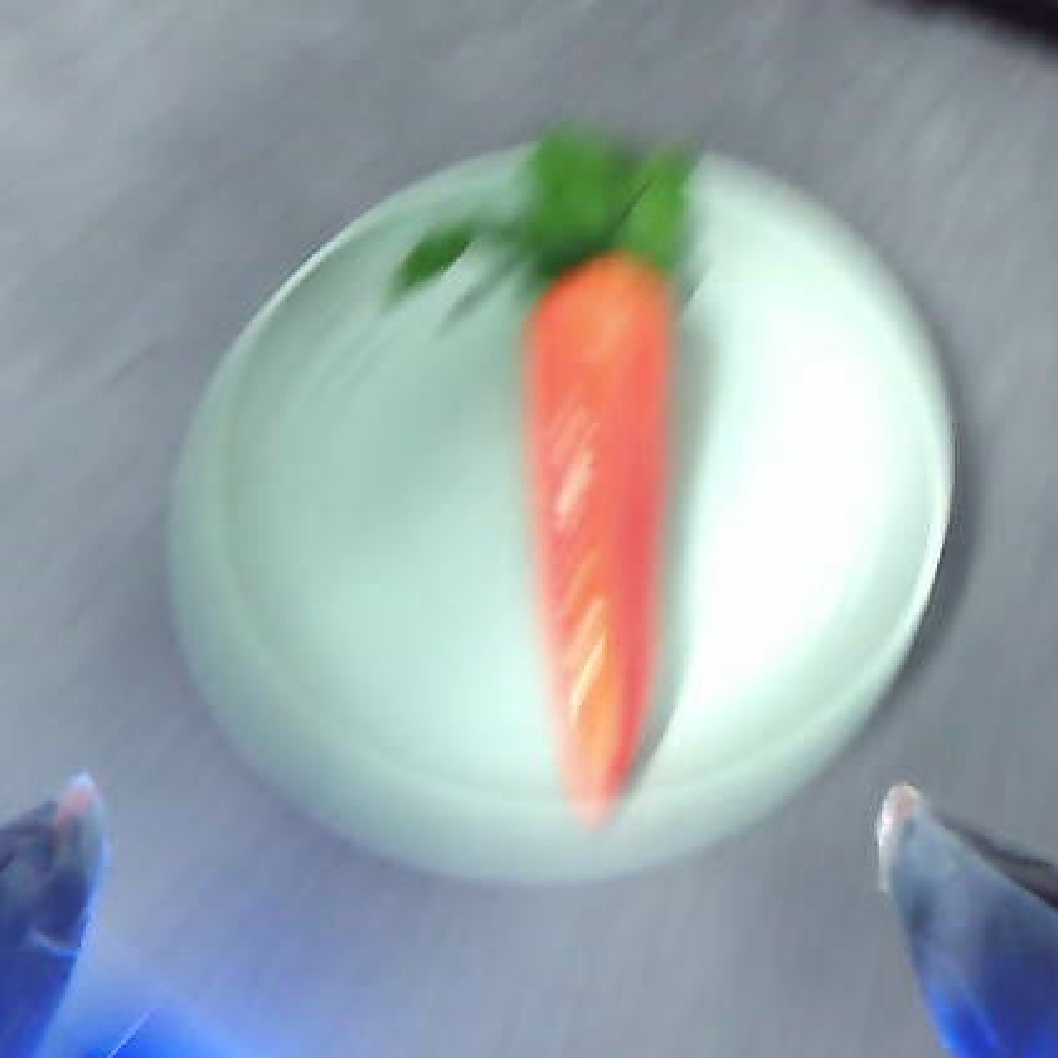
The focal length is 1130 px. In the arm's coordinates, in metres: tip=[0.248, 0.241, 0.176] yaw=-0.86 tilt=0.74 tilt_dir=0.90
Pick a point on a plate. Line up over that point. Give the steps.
Plate: pixel (333, 633)
Going straight down, the gripper lands at: (605, 927)
Offset right in the picture ~ -0.073 m
Offset up in the picture ~ 0.079 m
Picture right, in the arm's axes = (cos(yaw), sin(yaw)) = (cos(-0.86), sin(-0.86)) = (0.652, -0.758)
Picture up, in the arm's axes = (-sin(yaw), cos(yaw)) = (0.758, 0.652)
Move = offset right * picture right + offset up * picture up = -0.073 * (0.652, -0.758) + 0.079 * (0.758, 0.652) = (0.012, 0.107) m
Goal = tip + move = (0.248, 0.241) + (0.012, 0.107) = (0.260, 0.348) m
Distance to move = sqrt(0.012**2 + 0.107**2) = 0.108 m
Lined up before the move (within 0.02 m)? 0.108 >= 0.02, so no
